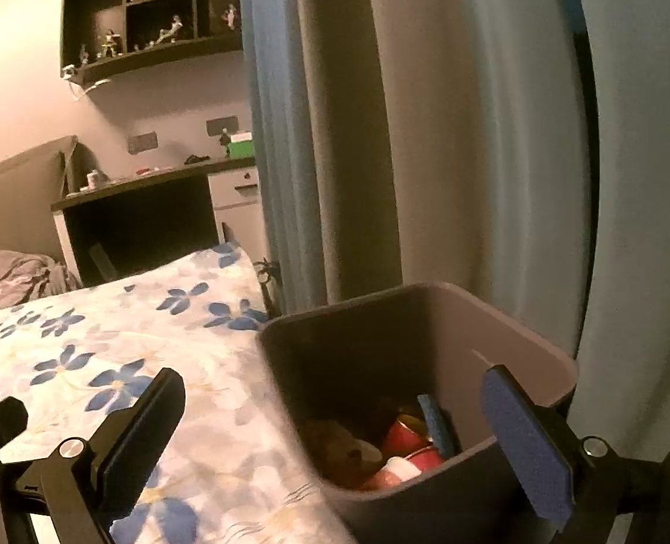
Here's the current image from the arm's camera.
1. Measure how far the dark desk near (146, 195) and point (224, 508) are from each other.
164.0 cm
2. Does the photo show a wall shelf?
Yep
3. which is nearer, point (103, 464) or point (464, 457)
Point (103, 464)
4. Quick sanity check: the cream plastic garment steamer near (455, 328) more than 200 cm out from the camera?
Not in this picture
